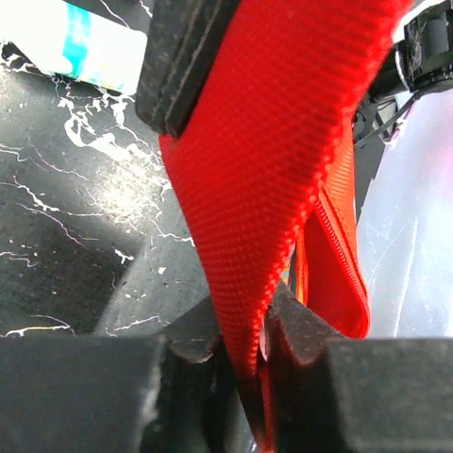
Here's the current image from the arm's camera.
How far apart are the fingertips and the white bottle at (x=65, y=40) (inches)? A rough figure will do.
Around 8in.
